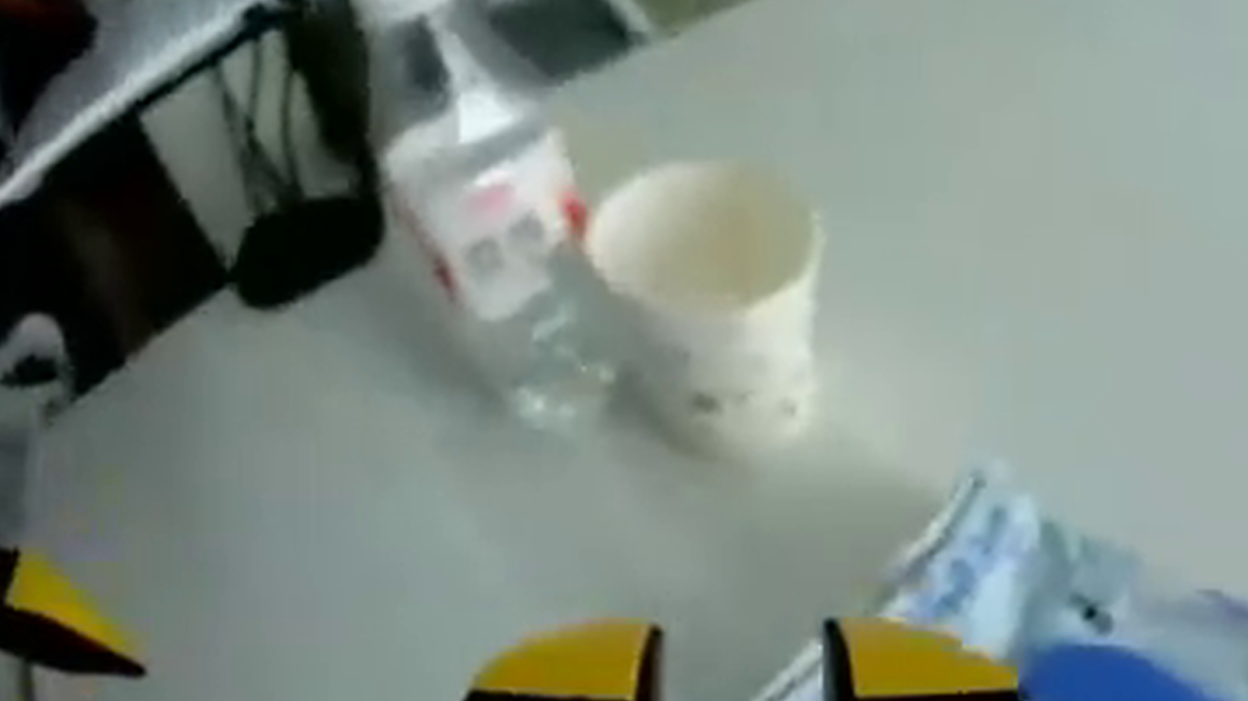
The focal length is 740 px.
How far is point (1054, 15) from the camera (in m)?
0.470
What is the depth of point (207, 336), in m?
0.350
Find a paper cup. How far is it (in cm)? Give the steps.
Position in the image: (702, 256)
Edge pixels: (704, 165), (704, 448)
Size in the image = 448 − 165 = 283 px
Physical size ≈ 9.1 cm
Depth = focal length × physical size ÷ size in the image = 740 × 9.1 ÷ 283 = 23.8 cm
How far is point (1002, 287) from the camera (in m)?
0.286
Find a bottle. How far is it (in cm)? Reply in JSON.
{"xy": [479, 172], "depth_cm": 19.7}
